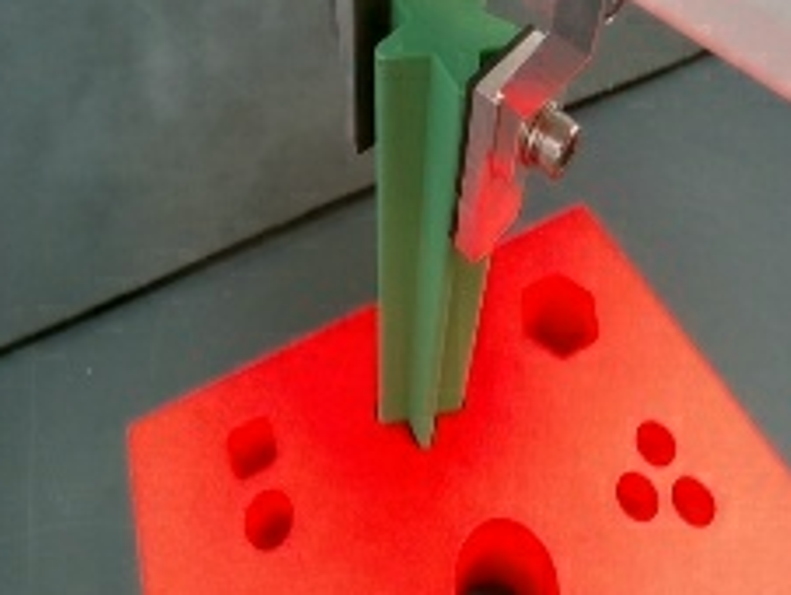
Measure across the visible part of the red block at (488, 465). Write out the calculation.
Actual span ≈ 25.4 cm
Opposite edges: (131, 465), (785, 465)
Apparent span = 785 - 131 = 654 px
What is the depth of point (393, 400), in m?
0.21
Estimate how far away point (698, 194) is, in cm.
35.1
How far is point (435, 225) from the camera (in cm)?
14.8
